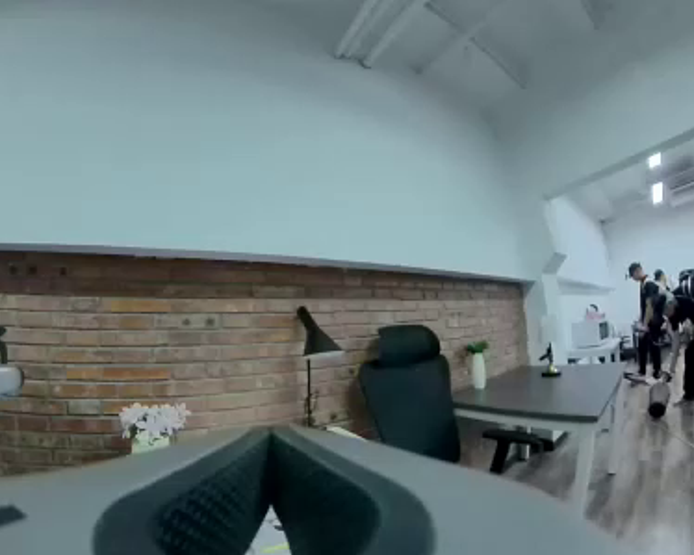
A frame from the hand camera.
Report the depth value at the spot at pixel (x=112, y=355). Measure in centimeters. Approx. 69cm.
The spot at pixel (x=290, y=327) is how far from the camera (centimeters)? Approx. 111cm.
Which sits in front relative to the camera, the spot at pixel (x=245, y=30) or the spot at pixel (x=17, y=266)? The spot at pixel (x=17, y=266).
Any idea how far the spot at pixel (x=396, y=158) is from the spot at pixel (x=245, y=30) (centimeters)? Approx. 112cm.
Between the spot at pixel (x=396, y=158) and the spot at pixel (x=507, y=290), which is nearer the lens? The spot at pixel (x=396, y=158).
